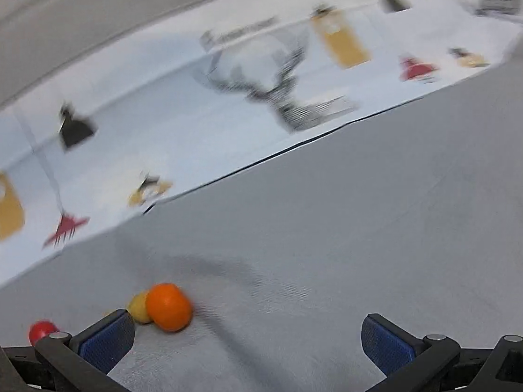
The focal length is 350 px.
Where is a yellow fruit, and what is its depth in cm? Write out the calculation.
Position in the image: (140, 308)
Edges: (136, 294), (140, 324)
Size in the image = √((140 - 136)² + (324 - 294)²) = 30 px
Physical size ≈ 2.4 cm
Depth = focal length × physical size / size in the image = 350 × 2.4 / 30 = 28.0 cm
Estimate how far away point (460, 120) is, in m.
0.367
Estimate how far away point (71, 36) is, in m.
0.410
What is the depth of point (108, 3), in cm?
40.9
